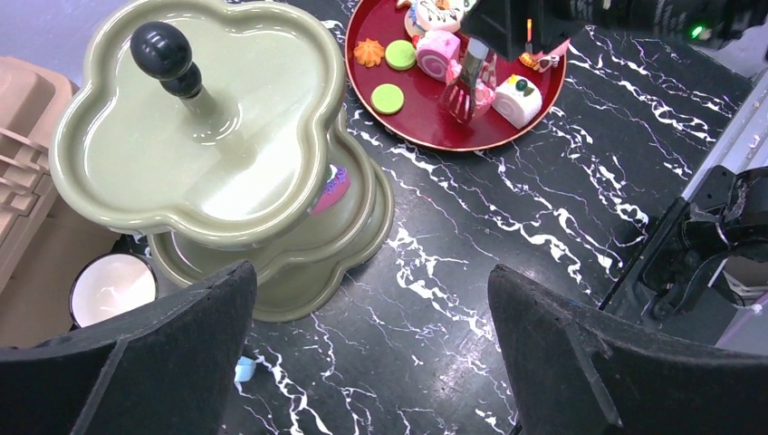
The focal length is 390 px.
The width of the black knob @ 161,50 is 0.027 meters.
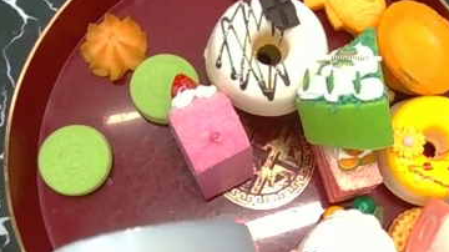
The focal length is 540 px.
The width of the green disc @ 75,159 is 0.045 meters.
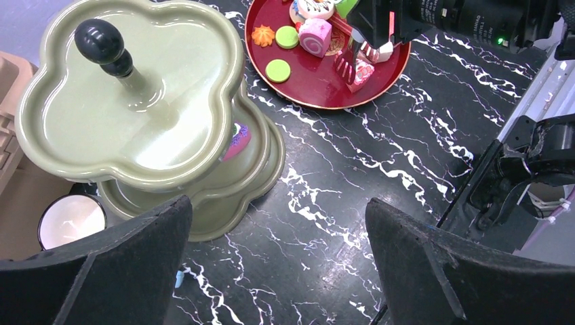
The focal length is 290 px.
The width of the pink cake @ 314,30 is 0.058 meters.
